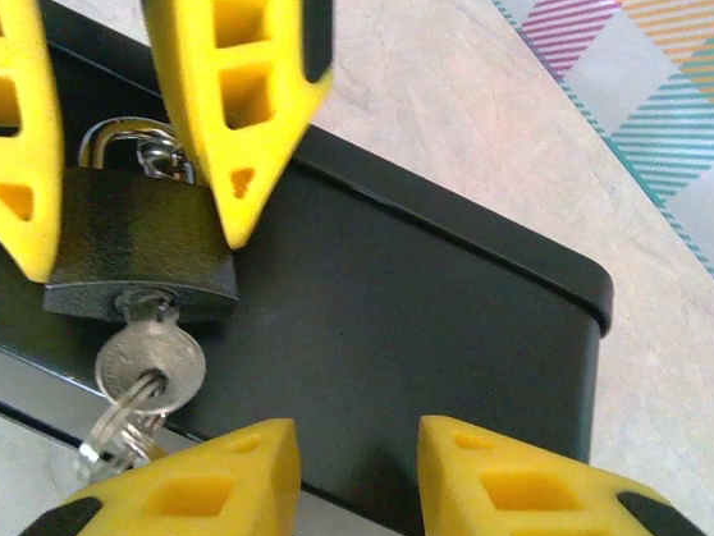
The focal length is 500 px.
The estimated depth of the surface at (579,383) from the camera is 126 millimetres.
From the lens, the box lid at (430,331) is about 121 millimetres away.
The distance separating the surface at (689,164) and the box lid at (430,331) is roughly 459 millimetres.
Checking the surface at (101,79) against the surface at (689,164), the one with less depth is the surface at (101,79).
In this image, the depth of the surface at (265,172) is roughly 94 millimetres.
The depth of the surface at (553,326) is 131 millimetres.
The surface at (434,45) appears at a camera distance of 498 millimetres.
